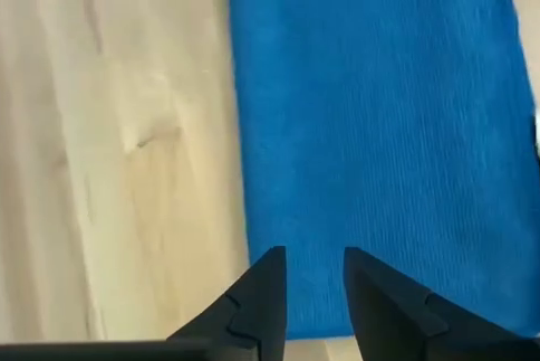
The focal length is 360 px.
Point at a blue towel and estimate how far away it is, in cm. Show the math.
Location: (384, 91)
Edges: (243, 169), (538, 165)
Size in pixels = √((538 − 243)² + (169 − 165)²) = 295 px
Physical size ≈ 14.1 cm
Distance from the camera = focal length × physical size / size in pixels = 360 × 14.1 / 295 = 17.2 cm
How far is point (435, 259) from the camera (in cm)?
16.6
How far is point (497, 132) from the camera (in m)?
0.165
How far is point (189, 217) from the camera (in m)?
0.211
